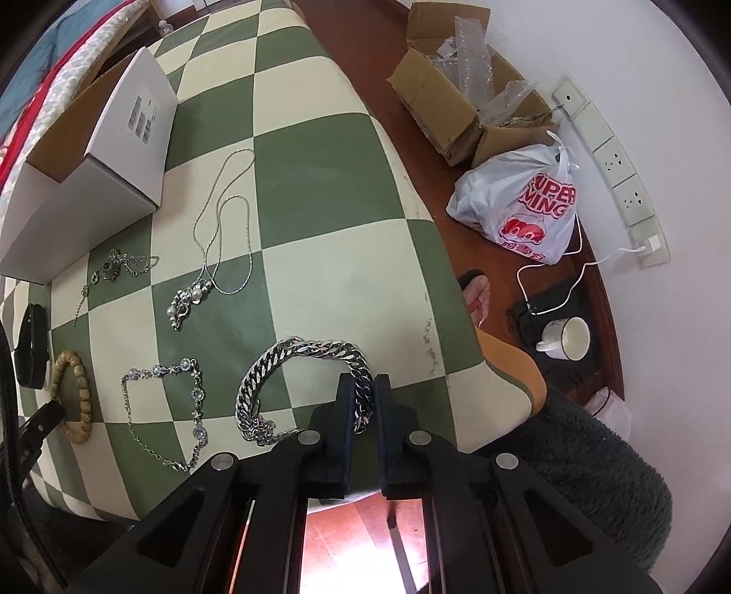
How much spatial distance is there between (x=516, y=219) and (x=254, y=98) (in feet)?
1.61

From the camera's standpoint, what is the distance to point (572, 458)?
16.1cm

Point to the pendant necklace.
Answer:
(219,242)

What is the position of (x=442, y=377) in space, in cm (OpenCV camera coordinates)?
(3.8, 3.2, 12.9)

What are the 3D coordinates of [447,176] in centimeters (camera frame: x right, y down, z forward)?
(20.4, -32.4, 60.6)

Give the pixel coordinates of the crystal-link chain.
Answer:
[174,407]

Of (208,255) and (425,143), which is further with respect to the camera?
(425,143)

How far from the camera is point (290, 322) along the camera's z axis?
131mm

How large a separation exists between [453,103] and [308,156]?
1.624ft

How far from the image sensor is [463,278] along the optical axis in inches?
21.53

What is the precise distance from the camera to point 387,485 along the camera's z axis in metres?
0.06

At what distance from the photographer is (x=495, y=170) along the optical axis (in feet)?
1.56

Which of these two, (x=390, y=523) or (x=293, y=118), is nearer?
(x=293, y=118)

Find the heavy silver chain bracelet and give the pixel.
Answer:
[293,389]

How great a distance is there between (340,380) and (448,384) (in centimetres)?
5.3

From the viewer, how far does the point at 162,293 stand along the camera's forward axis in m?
0.13

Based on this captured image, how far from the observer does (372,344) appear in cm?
13.0

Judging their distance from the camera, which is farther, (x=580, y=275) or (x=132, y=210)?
(x=580, y=275)

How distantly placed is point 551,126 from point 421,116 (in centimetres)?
30.6

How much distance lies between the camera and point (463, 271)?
577mm
